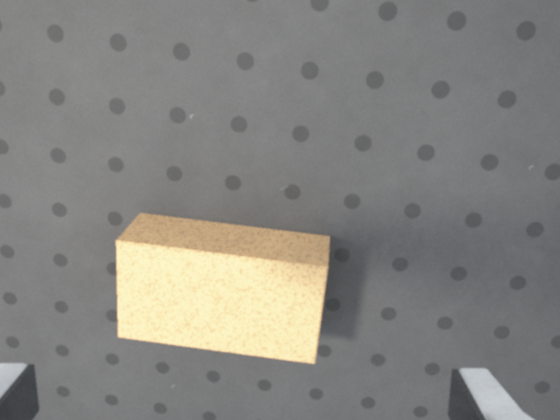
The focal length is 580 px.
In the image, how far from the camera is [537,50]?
0.774 feet

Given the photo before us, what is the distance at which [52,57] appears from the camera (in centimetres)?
25.8

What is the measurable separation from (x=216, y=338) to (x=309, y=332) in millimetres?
43

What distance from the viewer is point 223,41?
0.25 m

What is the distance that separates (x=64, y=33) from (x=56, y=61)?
1.3 cm

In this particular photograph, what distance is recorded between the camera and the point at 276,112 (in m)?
0.26

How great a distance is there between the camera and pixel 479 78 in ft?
0.80

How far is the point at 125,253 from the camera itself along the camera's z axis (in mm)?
253

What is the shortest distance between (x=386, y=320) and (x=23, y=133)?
199mm

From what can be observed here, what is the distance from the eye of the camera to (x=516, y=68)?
0.785ft

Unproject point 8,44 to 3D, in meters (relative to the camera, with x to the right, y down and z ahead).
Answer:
(-0.121, -0.074, 0.258)

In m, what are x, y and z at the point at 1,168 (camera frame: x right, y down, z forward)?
(-0.136, -0.020, 0.281)

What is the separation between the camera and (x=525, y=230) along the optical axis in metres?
0.27

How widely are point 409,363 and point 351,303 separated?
0.05m
